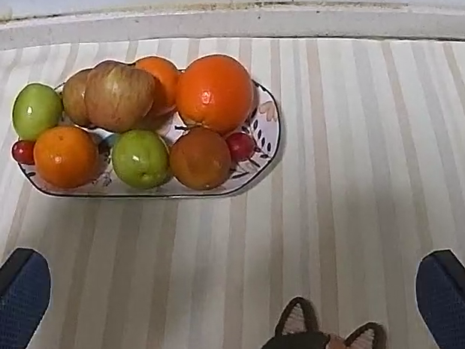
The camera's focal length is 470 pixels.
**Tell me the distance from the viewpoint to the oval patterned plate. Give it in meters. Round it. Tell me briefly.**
I'd estimate 0.47 m.

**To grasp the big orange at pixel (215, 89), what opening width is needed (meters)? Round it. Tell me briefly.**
Probably around 0.07 m.

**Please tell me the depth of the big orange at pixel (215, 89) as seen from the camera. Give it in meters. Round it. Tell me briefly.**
The camera is 0.43 m from the big orange at pixel (215, 89).

